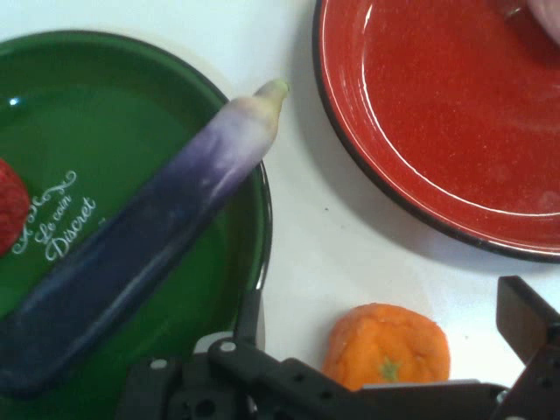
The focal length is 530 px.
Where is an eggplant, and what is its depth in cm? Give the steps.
Position in the image: (150, 254)
Opposite edges: (118, 214), (170, 269)
Apparent size = sqrt((170 - 118)**2 + (269 - 214)**2) = 76 px
Physical size ~ 3.4 cm
Depth = focal length * physical size / apparent size = 530 * 3.4 / 76 = 23.7 cm
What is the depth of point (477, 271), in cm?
28.2
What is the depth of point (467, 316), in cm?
27.6
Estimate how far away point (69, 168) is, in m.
0.30
